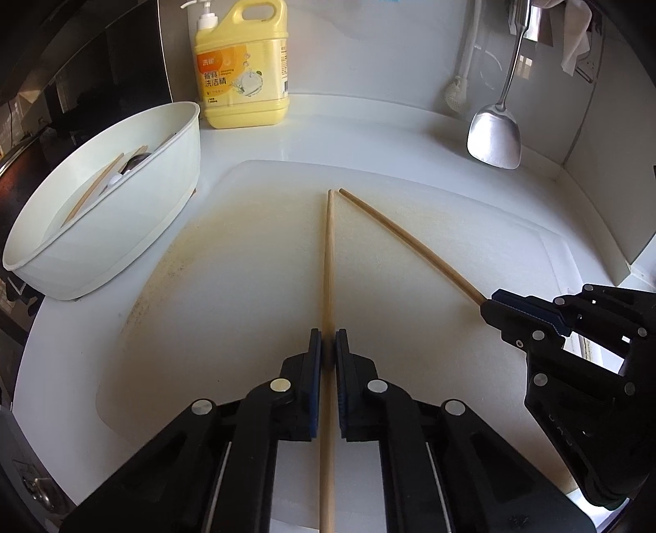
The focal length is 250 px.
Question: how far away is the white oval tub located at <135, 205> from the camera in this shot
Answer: About 135 mm

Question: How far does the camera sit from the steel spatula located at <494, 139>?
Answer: About 260 mm

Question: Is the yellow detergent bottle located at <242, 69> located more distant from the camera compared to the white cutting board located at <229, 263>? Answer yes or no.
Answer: Yes

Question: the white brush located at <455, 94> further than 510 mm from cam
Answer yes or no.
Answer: No

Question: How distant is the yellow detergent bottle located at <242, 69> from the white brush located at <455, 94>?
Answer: About 315 mm

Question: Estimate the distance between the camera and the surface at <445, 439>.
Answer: About 54 mm

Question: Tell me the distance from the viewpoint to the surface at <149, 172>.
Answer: About 134 mm

